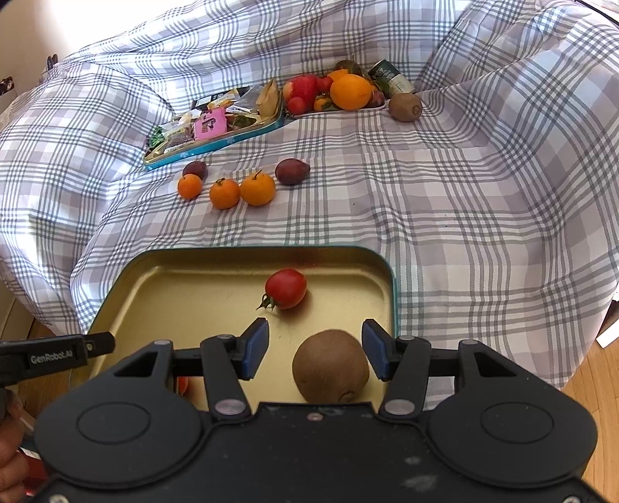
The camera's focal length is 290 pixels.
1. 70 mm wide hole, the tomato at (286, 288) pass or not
Yes.
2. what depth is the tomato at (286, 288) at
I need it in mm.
248
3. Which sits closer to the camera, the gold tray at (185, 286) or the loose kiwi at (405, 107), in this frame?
gold tray
